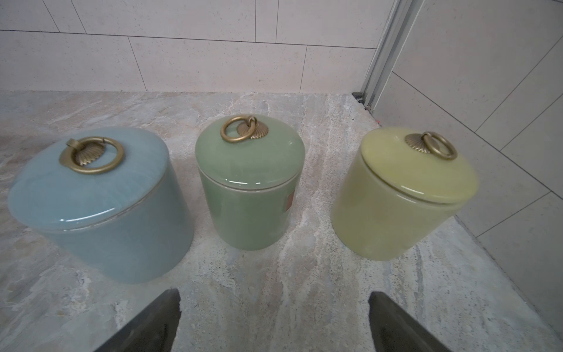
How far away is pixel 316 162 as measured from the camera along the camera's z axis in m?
0.27

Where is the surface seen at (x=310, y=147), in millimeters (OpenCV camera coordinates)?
(55, -52, 294)

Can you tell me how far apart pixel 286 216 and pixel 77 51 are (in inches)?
17.45

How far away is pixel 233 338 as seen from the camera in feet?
0.47

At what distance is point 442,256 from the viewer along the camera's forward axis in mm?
194

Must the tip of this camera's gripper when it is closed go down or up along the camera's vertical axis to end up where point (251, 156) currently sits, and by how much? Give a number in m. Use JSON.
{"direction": "up", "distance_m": 0.067}

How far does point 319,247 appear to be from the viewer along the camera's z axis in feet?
0.63

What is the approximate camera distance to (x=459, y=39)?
0.28 metres

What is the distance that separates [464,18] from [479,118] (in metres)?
0.13

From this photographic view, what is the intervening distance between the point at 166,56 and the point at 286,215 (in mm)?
373

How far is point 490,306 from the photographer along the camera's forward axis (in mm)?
167

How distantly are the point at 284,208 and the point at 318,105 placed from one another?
0.957 feet

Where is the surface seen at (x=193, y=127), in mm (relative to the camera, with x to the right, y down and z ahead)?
(-125, -83, 309)

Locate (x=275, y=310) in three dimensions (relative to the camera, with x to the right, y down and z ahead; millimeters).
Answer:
(2, 93, 156)

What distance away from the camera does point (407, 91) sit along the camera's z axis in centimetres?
37.2

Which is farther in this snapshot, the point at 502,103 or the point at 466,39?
the point at 466,39

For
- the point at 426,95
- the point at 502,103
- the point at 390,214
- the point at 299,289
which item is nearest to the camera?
the point at 390,214

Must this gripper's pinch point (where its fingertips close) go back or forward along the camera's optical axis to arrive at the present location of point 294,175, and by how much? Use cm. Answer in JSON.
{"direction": "forward", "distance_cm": 3.7}

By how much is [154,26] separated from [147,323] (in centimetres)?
42.4

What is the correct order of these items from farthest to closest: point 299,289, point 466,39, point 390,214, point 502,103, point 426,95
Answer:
point 426,95
point 466,39
point 502,103
point 299,289
point 390,214

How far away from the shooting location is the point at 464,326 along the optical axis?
0.16 meters

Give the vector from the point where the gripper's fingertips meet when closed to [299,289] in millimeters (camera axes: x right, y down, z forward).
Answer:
(22, 32, 73)

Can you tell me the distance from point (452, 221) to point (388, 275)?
115 millimetres

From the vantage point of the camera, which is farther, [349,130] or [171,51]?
[171,51]

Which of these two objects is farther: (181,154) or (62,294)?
(181,154)

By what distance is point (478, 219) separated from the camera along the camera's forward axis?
26.9 centimetres

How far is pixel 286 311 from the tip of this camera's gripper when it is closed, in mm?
76
